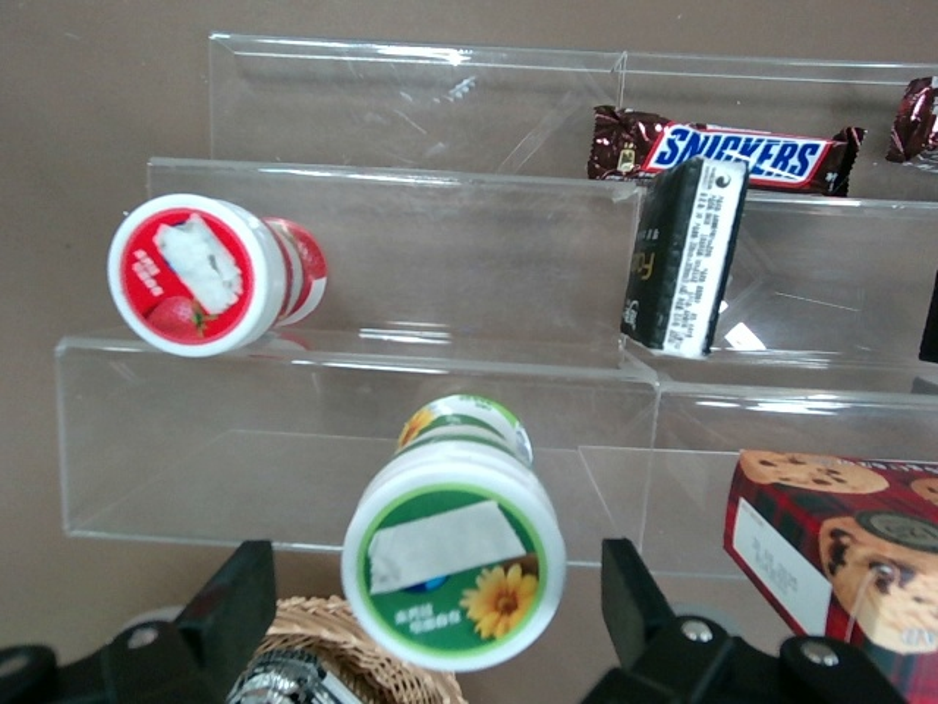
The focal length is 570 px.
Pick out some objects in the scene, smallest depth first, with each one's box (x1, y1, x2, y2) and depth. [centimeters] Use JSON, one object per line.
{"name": "red cookie box", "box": [724, 450, 938, 704], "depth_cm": 14.8}
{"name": "red white gum bottle", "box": [107, 194, 327, 358], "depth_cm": 18.7}
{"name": "clear acrylic display shelf", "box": [57, 35, 938, 594], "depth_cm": 22.5}
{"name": "Snickers chocolate bar", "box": [588, 106, 865, 197], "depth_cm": 30.7}
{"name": "wicker basket", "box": [258, 597, 466, 704], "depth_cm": 32.9}

